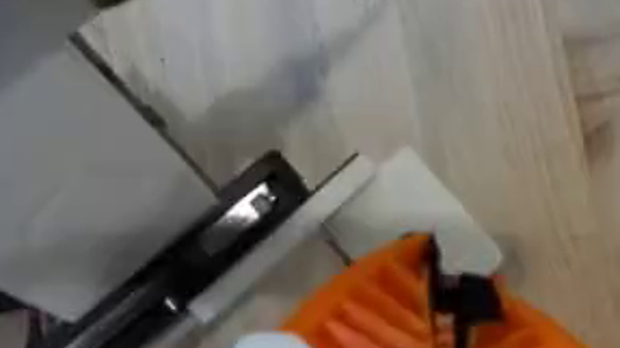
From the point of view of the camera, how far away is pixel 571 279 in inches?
17.09

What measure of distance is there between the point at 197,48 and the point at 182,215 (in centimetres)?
20.1

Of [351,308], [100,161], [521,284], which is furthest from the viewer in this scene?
[521,284]

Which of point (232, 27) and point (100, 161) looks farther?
point (232, 27)

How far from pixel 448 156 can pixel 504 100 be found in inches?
1.80

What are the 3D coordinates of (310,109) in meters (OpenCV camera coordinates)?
(0.001, -0.035, 0.446)

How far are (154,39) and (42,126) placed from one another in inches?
9.50

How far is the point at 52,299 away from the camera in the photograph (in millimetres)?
251

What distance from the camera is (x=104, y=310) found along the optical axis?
0.857 ft

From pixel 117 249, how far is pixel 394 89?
228mm

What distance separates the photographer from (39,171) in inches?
8.83

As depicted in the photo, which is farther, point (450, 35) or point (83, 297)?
point (450, 35)

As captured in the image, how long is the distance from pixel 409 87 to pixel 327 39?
0.052 m

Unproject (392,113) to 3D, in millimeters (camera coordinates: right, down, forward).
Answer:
(46, -34, 444)

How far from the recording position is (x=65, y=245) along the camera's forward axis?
24.2 centimetres

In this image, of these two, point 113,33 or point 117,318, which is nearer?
point 117,318

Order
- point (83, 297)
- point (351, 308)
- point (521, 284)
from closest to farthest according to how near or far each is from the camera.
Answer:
point (351, 308) < point (83, 297) < point (521, 284)

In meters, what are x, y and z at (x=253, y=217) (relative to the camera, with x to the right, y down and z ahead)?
(-0.018, 0.015, 0.272)

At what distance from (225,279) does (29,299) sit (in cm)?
5.8

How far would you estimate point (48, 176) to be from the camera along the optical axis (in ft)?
0.742

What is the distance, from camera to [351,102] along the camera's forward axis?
446 millimetres

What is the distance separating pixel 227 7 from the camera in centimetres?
45.2

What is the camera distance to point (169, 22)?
0.452 metres
